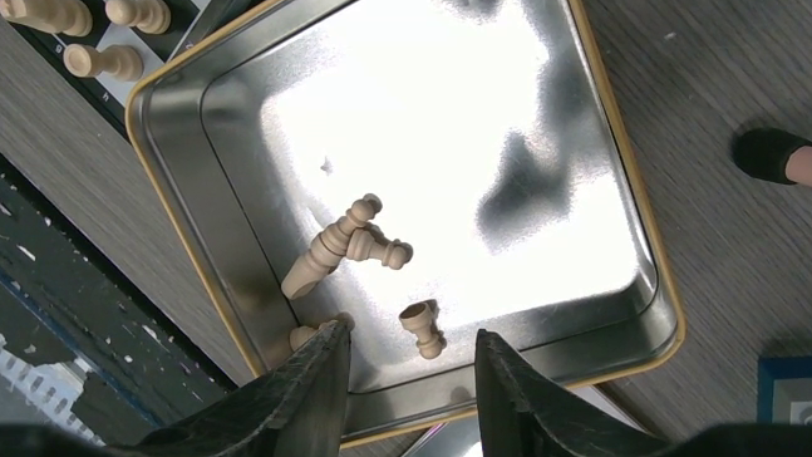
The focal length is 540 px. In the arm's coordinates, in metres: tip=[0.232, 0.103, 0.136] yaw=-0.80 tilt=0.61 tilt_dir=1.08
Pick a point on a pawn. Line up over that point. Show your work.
Pawn: at (141, 13)
Going straight down, the gripper lands at: (466, 240)
Offset right in the image ≈ -0.141 m
Offset up in the image ≈ 0.102 m
Image right, in the arm's axes = (cos(yaw), sin(yaw)) = (cos(-0.80), sin(-0.80)) = (0.697, -0.717)
Image up, in the arm's axes = (-sin(yaw), cos(yaw)) = (0.717, 0.697)
Move = offset right × image right + offset up × image up = -0.141 × (0.697, -0.717) + 0.102 × (0.717, 0.697) = (-0.025, 0.172) m
Goal = tip + move = (0.232, 0.103) + (-0.025, 0.172) = (0.207, 0.275) m
Length of the move = √((-0.025)² + 0.172²) = 0.174 m
Lined up to begin with (within 0.02 m)? 0.174 ≥ 0.02, so no
